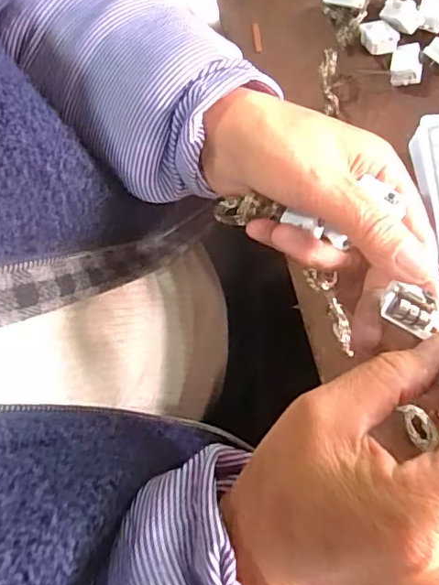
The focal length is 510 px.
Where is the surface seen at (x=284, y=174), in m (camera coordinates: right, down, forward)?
(0.030, -0.055, 0.225)

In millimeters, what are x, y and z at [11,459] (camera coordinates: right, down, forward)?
(-79, 60, 239)

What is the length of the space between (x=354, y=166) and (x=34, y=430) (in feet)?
0.594

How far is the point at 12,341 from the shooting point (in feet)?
0.850

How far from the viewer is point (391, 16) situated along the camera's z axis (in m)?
0.298

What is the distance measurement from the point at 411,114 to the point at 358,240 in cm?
15.4

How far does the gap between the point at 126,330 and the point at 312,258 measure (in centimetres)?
13.6

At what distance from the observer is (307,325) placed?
0.328m

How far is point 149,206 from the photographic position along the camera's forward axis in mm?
302

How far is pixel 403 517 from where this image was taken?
179mm

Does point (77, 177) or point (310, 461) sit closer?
point (310, 461)

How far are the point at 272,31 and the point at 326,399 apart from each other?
10.03 inches

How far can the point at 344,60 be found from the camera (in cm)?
32.1

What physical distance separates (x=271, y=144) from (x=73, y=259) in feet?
0.401

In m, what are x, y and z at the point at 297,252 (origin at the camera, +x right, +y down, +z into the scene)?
(0.039, -0.021, 0.245)

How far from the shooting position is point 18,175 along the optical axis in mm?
228

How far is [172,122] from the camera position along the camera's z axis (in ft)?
0.790

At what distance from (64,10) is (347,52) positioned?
18.3 centimetres

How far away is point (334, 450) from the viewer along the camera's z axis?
8.11 inches
